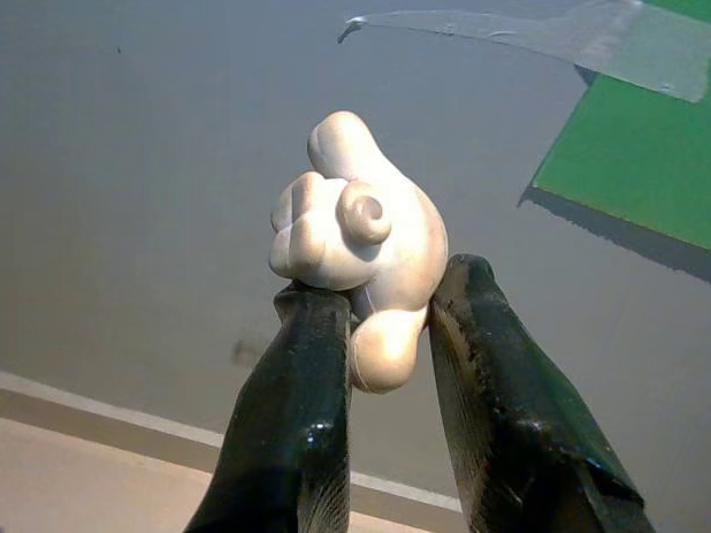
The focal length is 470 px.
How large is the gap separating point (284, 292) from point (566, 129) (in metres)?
0.315

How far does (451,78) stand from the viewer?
1.089 feet

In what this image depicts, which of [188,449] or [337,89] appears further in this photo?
[188,449]

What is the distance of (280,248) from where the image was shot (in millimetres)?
86

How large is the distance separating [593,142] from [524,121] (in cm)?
5.2

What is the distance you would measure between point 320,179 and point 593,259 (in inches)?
14.95

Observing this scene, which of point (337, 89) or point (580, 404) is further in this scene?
point (337, 89)

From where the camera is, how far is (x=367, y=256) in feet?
0.275

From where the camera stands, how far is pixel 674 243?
1.247 feet

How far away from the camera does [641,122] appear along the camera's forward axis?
324 mm

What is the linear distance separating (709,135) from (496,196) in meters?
0.146

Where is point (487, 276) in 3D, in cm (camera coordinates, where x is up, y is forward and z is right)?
(-0.2, 8.9, 2.5)

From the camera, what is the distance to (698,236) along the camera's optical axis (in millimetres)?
371

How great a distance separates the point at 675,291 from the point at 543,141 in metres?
0.194

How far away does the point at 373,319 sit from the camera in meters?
0.087

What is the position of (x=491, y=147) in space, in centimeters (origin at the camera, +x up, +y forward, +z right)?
(9.1, 35.6, 10.4)

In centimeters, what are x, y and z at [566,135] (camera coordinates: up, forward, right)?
(9.6, 33.9, 15.4)

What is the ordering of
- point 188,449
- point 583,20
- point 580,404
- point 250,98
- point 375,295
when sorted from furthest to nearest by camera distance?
point 188,449
point 250,98
point 583,20
point 375,295
point 580,404

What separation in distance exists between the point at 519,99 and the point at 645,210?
137mm

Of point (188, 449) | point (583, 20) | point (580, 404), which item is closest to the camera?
point (580, 404)

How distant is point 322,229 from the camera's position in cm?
8.1

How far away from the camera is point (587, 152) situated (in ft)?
1.125

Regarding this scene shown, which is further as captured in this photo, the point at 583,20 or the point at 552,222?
the point at 552,222
